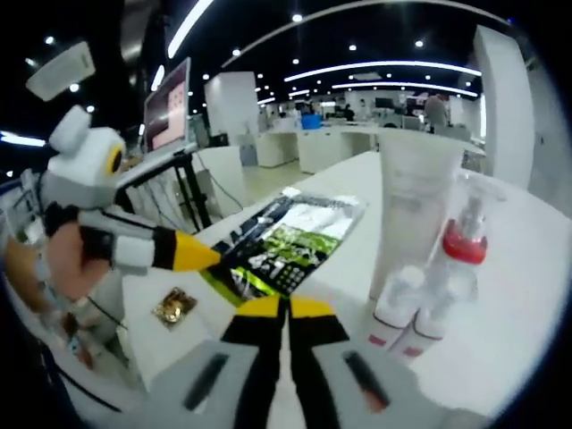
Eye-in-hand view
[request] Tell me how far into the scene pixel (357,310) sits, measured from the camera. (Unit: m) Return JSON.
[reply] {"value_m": 0.186}
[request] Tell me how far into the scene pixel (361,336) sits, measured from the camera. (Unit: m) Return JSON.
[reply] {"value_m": 0.155}
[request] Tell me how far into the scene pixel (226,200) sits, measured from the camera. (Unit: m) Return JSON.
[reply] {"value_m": 1.959}
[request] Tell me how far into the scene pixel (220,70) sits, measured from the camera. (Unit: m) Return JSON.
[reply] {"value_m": 3.206}
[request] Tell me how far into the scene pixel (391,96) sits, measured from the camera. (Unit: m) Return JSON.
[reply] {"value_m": 3.668}
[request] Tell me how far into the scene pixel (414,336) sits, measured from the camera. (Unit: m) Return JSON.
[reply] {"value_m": 0.082}
